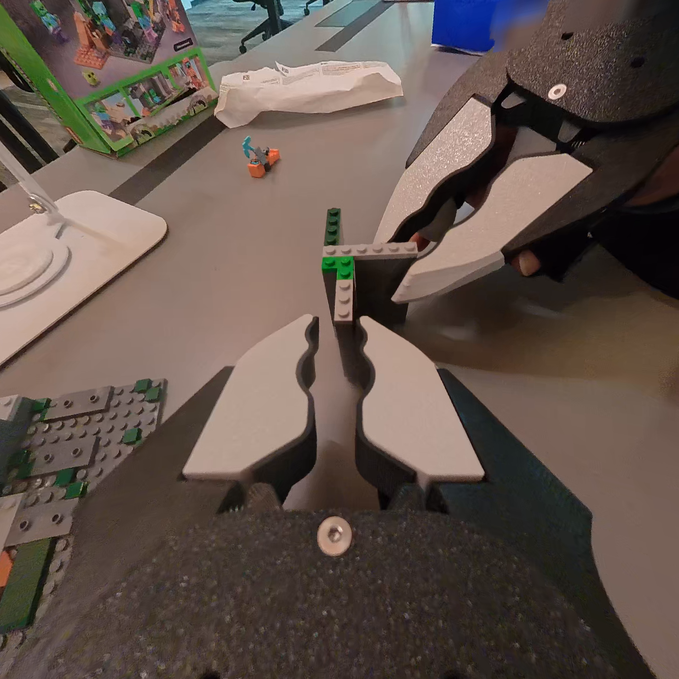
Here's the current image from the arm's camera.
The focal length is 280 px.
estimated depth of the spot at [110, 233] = 27.7 centimeters
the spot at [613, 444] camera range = 14.8 centimeters
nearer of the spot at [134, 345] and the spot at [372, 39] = The spot at [134, 345]
